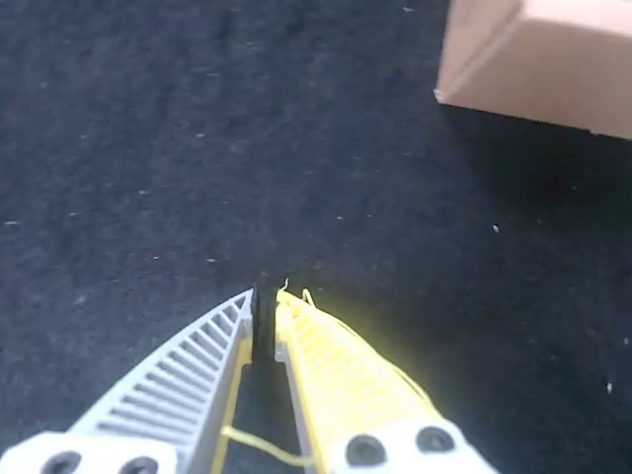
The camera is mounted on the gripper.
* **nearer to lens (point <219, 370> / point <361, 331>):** point <219, 370>
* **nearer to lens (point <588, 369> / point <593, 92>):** point <593, 92>
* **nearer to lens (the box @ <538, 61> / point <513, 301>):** box @ <538, 61>
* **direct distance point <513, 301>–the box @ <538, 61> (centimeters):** 7
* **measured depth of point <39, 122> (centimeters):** 14
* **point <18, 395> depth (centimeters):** 14
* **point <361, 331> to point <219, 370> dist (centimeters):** 6
